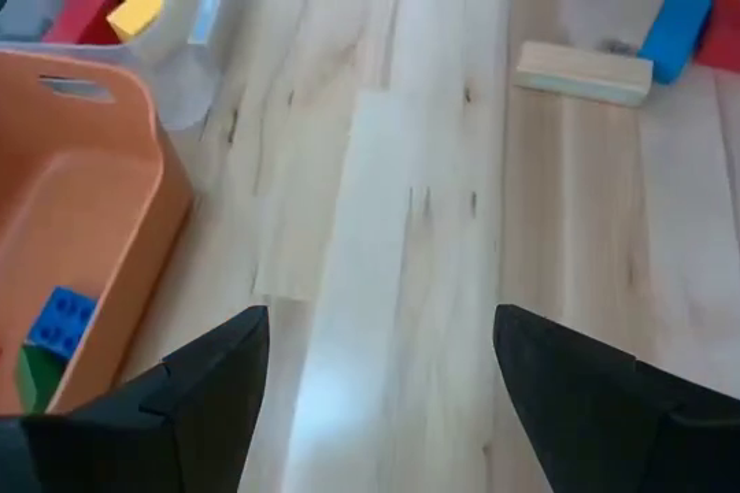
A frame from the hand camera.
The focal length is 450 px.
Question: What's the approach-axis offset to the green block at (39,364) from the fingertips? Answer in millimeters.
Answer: approximately 96 millimeters

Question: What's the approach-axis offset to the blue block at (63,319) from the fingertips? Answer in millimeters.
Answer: approximately 114 millimeters

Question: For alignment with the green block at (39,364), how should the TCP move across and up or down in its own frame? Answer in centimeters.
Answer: left by 16.6 centimeters / down by 7.7 centimeters

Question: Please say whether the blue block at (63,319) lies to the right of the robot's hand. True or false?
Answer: false

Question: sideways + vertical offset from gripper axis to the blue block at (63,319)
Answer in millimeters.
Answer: left by 160 millimeters / down by 61 millimeters

